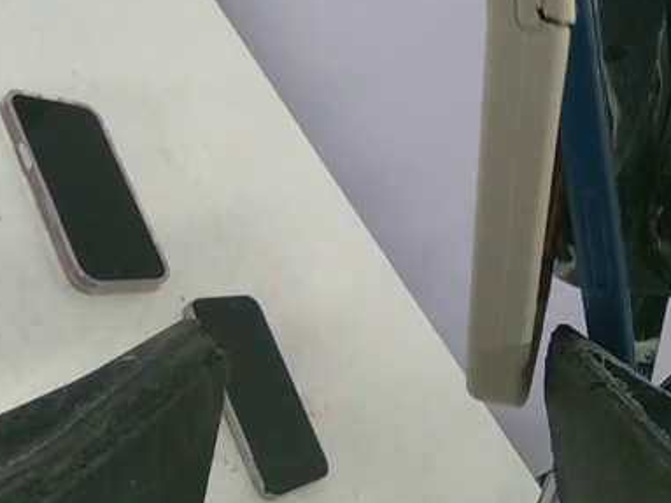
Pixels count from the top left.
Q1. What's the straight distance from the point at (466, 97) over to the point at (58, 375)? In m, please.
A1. Around 0.518 m.

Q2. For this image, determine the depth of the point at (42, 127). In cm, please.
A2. Around 52.2 cm.

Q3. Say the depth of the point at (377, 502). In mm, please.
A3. Around 576 mm.

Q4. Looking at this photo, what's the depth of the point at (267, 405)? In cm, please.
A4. Around 53.3 cm.

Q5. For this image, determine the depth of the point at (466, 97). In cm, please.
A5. Around 79.4 cm.

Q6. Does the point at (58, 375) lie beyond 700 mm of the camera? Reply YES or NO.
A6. NO.

